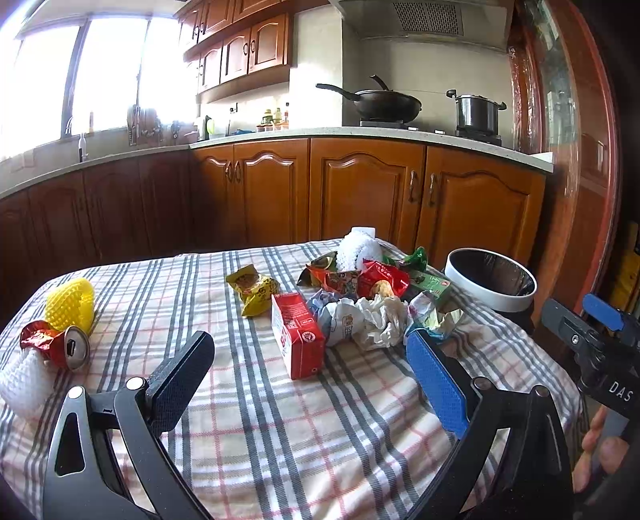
Input: Roughly how far is the red carton near (296, 336) from the checked tablecloth near (280, 400) in the actual scene? Tell me briefly.
Output: Around 6.0 cm, point to point.
Input: depth from camera for the wok near (384, 104)
Tell me briefly.
Output: Estimated at 84.4 cm.
Input: Compare the checked tablecloth near (280, 400) with the yellow wrapper near (253, 289): which one is closer to the camera? Answer in a sentence.
Output: I'd say the checked tablecloth.
Input: dist the wok near (384, 104) to the yellow wrapper near (253, 289)? Answer in a sentence.
Output: It's about 96.5 cm.
